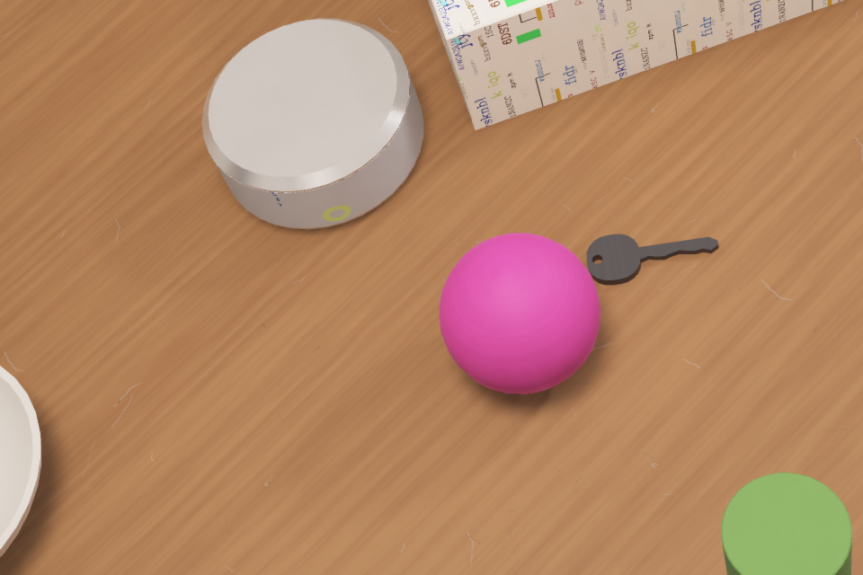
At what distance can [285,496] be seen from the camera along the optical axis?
1.877 feet

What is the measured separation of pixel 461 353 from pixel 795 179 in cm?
15.0

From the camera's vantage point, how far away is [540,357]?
21.00 inches

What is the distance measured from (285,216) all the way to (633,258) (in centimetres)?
13.7

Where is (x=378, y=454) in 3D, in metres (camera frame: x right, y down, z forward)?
(-0.019, 0.060, 0.573)

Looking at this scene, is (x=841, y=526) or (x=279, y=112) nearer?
(x=841, y=526)

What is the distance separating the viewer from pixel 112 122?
68.3cm

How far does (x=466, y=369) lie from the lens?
0.549 metres

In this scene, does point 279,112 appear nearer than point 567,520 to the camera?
No

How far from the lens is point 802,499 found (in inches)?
16.01

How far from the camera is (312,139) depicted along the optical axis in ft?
1.997

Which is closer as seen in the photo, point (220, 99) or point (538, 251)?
point (538, 251)

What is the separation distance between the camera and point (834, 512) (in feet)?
1.322

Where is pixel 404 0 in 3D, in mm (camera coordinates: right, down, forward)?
(-12, -124, 683)

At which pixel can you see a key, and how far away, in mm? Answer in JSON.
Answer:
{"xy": [631, 256], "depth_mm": 588}

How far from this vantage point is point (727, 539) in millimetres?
405

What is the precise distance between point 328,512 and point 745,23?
25.3cm

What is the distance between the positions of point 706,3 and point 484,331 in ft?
0.563
